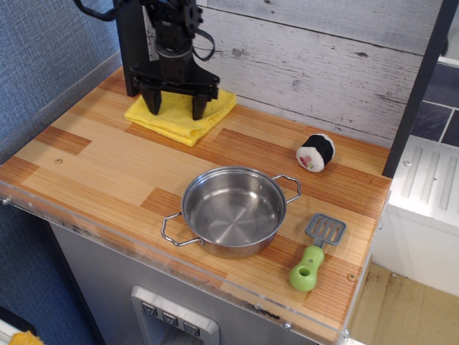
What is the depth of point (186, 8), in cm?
39.2
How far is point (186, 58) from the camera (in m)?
0.471
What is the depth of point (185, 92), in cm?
51.5
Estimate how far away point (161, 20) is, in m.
0.428
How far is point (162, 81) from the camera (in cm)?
51.6
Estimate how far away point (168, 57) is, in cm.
45.3
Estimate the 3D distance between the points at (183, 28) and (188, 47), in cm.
2.5
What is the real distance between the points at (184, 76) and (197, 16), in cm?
6.8
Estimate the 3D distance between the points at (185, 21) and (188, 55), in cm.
4.5
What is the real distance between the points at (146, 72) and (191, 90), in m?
0.054
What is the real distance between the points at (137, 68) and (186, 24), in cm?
9.3
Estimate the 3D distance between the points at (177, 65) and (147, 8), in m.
0.070
